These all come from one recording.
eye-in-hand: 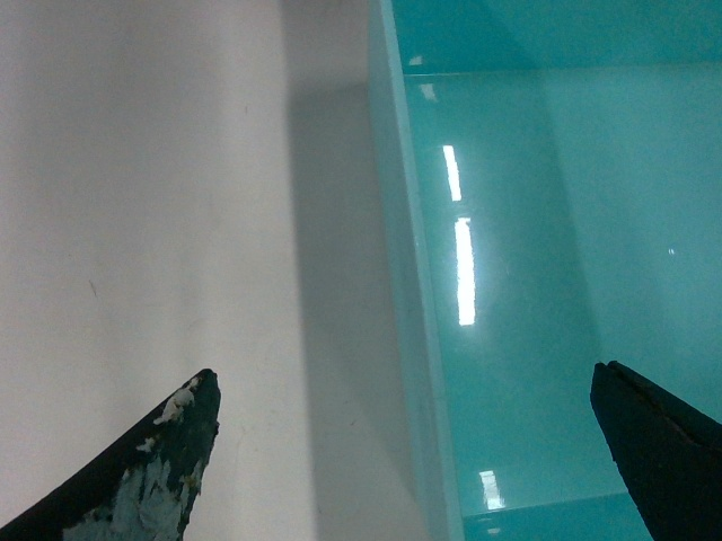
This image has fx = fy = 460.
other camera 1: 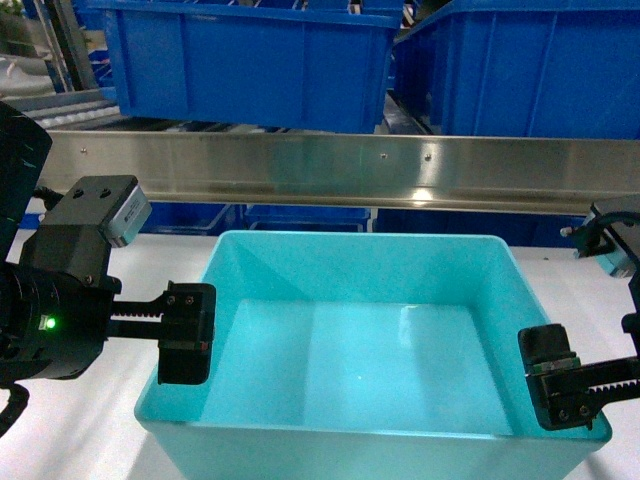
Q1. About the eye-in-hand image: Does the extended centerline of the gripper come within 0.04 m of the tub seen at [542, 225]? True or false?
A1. False.

